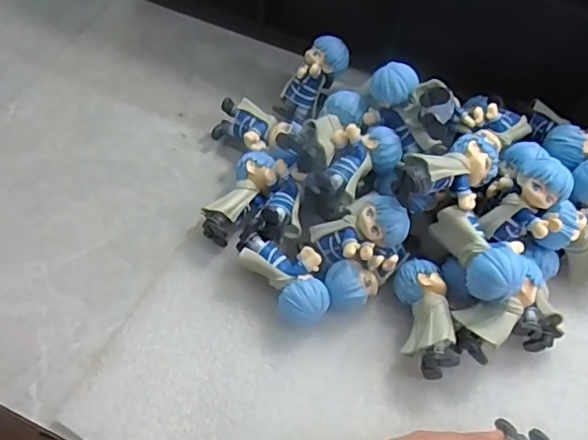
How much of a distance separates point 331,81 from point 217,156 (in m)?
0.09

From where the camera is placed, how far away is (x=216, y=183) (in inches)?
14.61

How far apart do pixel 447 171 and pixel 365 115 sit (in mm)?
72

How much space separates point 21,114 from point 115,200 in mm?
107

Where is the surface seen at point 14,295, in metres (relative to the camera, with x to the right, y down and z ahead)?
(-0.157, 0.043, 0.318)

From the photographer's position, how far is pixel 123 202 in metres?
0.36

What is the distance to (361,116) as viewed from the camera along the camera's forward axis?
1.125 ft

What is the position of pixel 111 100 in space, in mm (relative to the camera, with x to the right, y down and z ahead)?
(-131, -86, 404)

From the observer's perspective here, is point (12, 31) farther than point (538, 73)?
Yes

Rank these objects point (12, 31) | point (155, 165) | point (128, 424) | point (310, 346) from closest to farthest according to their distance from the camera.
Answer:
point (128, 424) < point (310, 346) < point (155, 165) < point (12, 31)

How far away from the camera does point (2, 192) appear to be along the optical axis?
354mm

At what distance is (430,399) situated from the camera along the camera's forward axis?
0.30 m

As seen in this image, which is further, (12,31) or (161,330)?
(12,31)

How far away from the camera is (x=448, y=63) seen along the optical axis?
40.2 centimetres

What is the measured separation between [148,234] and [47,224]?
0.198ft

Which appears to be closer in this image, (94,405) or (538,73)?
(94,405)

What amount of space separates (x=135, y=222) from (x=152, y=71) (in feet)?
0.44

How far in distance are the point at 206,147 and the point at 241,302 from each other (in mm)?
121

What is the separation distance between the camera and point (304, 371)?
0.30m

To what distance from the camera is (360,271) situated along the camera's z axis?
12.10 inches

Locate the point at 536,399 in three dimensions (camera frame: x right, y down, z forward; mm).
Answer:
(130, 96, 302)

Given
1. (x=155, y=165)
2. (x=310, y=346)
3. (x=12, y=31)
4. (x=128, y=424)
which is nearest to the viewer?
(x=128, y=424)

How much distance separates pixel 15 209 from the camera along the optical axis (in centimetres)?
34.5
